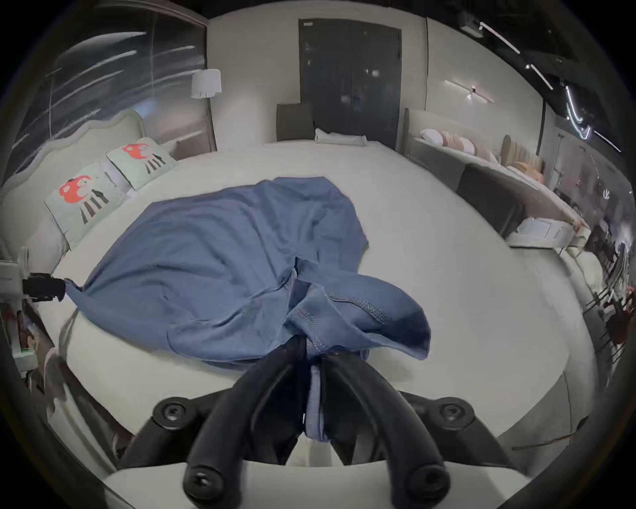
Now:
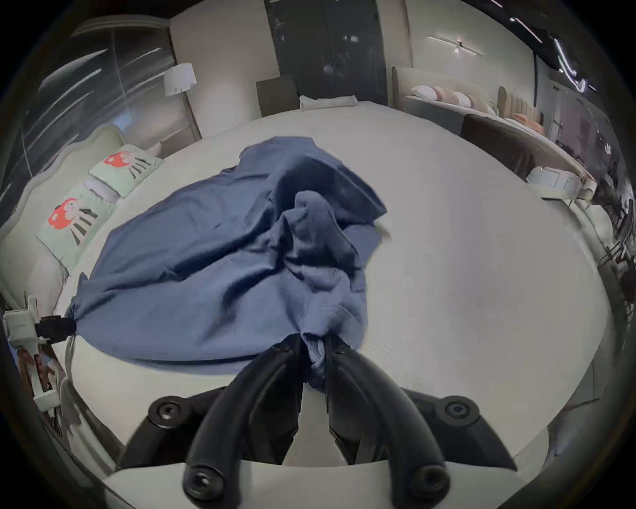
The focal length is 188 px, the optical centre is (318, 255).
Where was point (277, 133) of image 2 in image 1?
[292, 165]
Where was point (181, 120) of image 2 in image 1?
[200, 123]
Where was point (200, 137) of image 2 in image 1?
[215, 147]
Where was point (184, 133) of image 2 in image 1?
[200, 137]
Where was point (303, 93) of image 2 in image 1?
[319, 125]
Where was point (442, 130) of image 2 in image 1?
[438, 183]
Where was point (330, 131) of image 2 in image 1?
[339, 173]
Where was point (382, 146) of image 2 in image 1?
[381, 198]
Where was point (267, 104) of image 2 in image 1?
[283, 128]
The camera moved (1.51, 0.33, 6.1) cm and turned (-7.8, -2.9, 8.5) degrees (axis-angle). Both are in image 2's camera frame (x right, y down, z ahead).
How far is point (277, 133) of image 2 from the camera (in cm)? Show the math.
Same point in image 1: (292, 165)
Lens distortion: too large to triangulate
Estimated depth: about 50.2 cm
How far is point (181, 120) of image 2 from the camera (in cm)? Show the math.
Same point in image 1: (200, 123)
Lens distortion: too large to triangulate
Estimated depth: about 162.1 cm
